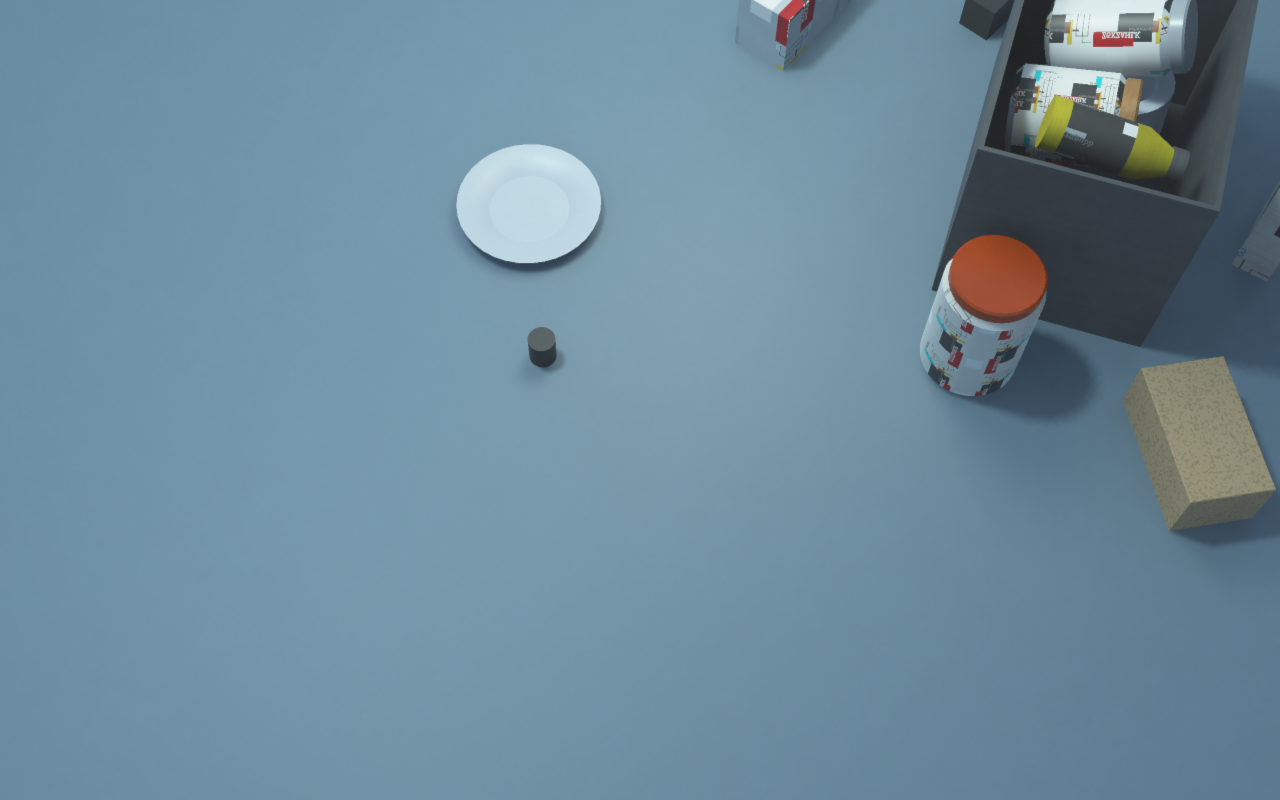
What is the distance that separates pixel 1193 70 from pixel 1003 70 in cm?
32.3

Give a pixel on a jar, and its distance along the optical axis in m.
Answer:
(1123, 36), 1.382 m

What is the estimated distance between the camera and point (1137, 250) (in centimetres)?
132.8

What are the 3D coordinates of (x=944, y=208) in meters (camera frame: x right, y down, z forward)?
(0.299, -0.188, 1.520)

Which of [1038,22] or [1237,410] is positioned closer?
[1237,410]

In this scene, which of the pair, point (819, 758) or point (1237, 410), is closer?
point (819, 758)

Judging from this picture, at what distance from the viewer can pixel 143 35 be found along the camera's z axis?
1.615m

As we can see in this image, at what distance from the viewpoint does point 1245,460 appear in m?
1.326

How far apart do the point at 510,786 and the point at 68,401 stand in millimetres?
544

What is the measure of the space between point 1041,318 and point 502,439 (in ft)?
1.700

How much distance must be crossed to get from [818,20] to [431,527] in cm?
66.8

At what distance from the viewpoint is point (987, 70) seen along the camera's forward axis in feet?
5.255

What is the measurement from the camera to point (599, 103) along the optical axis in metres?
1.578

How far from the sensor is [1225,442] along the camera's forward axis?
1334 mm

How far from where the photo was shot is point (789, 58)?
159.2 centimetres

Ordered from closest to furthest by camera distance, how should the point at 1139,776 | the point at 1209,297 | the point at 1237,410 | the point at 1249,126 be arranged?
the point at 1139,776
the point at 1237,410
the point at 1209,297
the point at 1249,126

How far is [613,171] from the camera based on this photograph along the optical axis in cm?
153.8

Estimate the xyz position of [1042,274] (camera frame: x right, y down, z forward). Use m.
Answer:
(0.342, -0.107, 1.316)
